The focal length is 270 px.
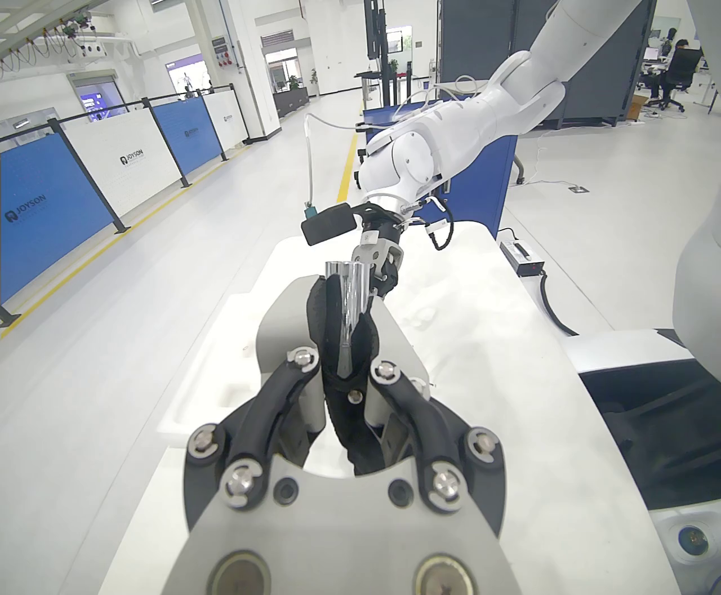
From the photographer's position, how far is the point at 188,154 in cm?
403.1

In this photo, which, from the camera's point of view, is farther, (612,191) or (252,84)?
(252,84)

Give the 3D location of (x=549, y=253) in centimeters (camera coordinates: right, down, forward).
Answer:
(124.7, -29.7, 159.2)

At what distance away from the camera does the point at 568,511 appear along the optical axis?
0.854 feet

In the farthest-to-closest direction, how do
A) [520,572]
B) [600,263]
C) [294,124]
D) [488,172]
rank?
[294,124] > [600,263] > [488,172] > [520,572]

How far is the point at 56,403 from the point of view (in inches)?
50.10

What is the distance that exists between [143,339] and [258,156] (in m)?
4.29

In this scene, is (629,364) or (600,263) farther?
(600,263)

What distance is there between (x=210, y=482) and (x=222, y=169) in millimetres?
5396

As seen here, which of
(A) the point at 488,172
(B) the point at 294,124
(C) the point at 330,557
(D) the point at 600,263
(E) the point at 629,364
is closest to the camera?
(C) the point at 330,557

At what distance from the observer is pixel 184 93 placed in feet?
13.32

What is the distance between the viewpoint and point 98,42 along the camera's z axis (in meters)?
4.05

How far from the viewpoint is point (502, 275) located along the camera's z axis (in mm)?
563

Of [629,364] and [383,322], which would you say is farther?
[629,364]

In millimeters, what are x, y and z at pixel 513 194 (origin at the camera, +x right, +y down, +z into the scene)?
(1464, -936, 2278)

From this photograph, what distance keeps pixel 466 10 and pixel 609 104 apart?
94.96 inches

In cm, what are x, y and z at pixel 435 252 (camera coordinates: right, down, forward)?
(22.3, -12.3, 66.2)

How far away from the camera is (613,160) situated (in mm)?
2537

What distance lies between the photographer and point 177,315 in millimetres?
1654

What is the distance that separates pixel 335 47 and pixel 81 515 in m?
8.04

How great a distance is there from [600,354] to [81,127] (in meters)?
4.30

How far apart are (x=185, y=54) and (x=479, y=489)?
721.1 centimetres

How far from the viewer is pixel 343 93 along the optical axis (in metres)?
6.23
